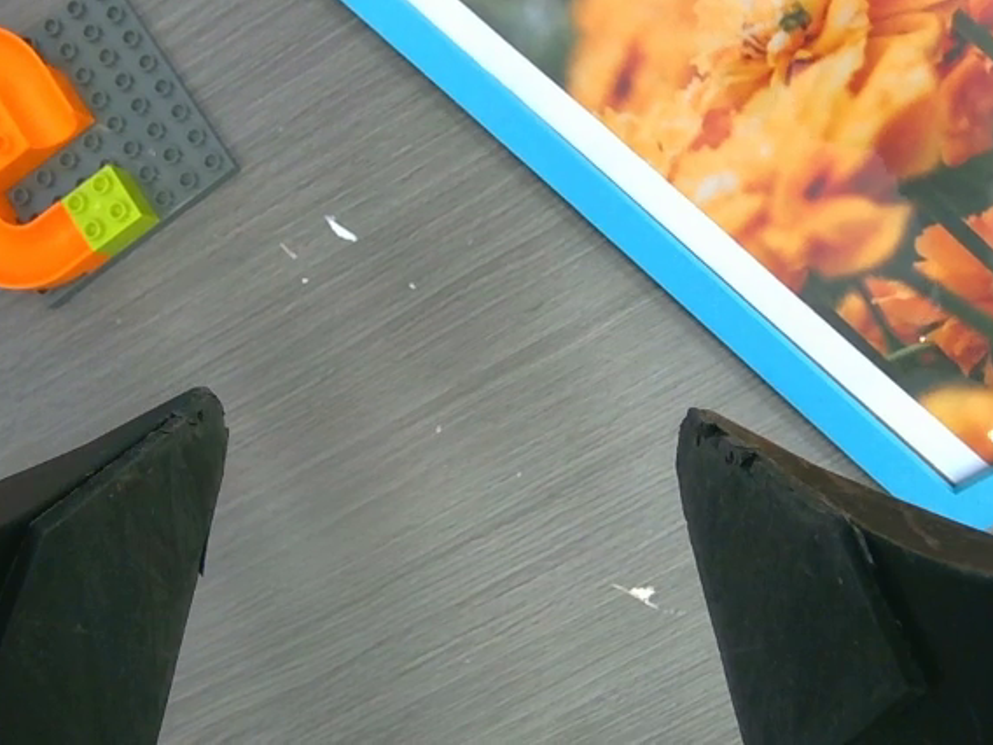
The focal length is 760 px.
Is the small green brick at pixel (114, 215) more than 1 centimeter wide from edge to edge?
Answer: yes
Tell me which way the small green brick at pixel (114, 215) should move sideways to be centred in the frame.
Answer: right
